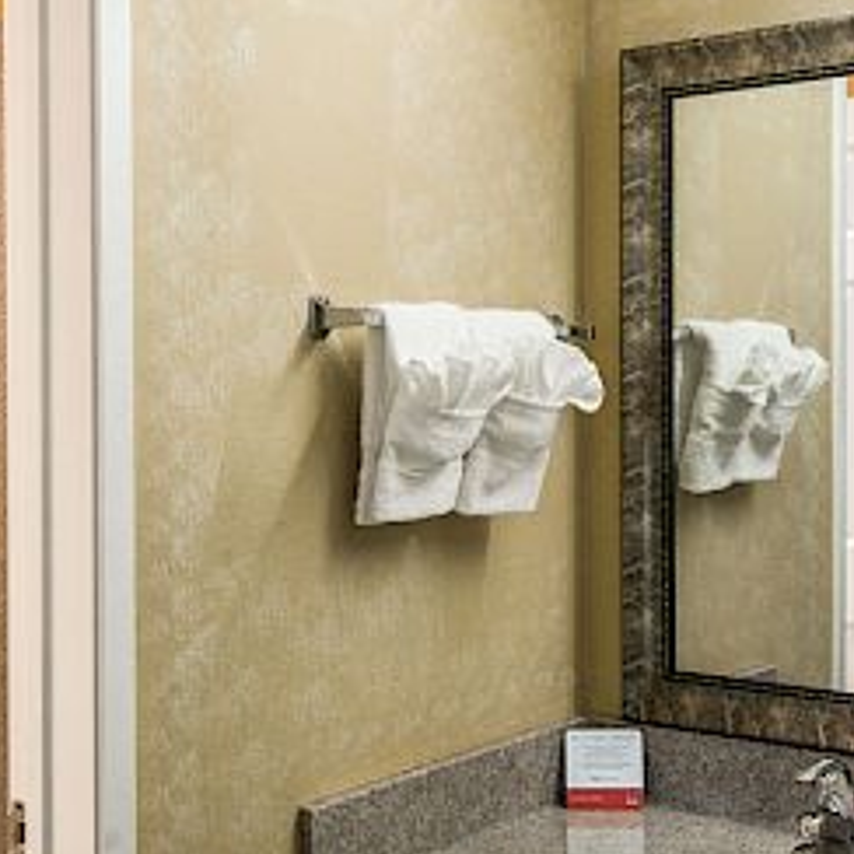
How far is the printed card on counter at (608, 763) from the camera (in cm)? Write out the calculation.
Edges: (604, 726), (604, 810)
Real size ~ 11.8 cm
Size in the image = 810 - 726 = 84 px
Focal length ~ 1620 px
Depth = focal length * real size / size in the image = 1620 * 11.8 / 84 = 227.6 cm
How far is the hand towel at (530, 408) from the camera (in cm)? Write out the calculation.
Edges: (570, 327), (475, 517)
Real size ~ 27.0 cm
Size in the image = sqrt((570 - 475)**2 + (517 - 327)**2) = 212 px
Depth = focal length * real size / size in the image = 1620 * 27.0 / 212 = 206.3 cm
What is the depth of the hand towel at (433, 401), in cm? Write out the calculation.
Edges: (438, 304), (427, 520)
Real size ~ 25.7 cm
Size in the image = sqrt((438 - 427)**2 + (520 - 304)**2) = 216 px
Depth = focal length * real size / size in the image = 1620 * 25.7 / 216 = 192.8 cm
